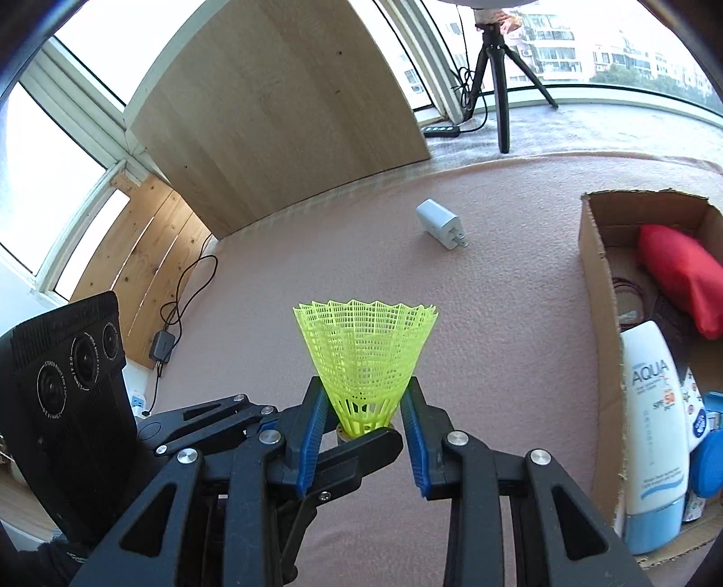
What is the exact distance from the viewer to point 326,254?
0.365 metres

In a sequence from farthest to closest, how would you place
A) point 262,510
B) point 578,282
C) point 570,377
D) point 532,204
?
point 532,204 > point 578,282 > point 570,377 > point 262,510

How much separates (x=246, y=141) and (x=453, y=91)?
0.359 metres

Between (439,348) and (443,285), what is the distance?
63mm

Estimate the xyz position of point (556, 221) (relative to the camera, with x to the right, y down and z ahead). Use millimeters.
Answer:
(194, -93, 218)

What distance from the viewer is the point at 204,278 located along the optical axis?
1.848 feet

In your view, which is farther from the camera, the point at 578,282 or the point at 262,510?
the point at 578,282

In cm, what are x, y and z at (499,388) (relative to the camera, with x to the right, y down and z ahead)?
(10.3, 5.7, 18.7)

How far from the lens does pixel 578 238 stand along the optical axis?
7.30 inches

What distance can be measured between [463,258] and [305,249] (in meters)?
0.233

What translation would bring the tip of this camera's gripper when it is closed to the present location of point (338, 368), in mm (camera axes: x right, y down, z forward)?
(-10, -17, -32)

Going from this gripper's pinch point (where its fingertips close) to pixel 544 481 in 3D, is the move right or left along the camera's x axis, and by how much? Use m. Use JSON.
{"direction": "right", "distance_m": 0.043}

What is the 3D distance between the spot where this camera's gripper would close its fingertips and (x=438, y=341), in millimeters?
121

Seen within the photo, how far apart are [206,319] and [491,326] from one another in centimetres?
47.2

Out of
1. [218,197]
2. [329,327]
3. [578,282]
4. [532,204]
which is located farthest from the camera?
[218,197]

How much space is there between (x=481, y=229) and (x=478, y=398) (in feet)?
0.558

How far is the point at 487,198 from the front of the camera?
0.900 feet

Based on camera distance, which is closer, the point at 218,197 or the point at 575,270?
the point at 575,270

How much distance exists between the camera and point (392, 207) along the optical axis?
1.131 ft

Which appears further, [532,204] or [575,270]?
[532,204]

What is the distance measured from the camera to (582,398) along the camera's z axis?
149 mm

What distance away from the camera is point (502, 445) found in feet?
0.544

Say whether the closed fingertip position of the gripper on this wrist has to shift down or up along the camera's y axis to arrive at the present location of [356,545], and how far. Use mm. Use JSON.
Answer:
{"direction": "down", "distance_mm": 157}

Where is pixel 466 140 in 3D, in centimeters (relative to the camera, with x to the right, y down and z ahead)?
(15.8, -26.5, 34.4)

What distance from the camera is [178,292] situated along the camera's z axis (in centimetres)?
60.1

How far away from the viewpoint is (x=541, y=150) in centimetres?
26.8

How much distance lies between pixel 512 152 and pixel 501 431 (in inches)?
13.49
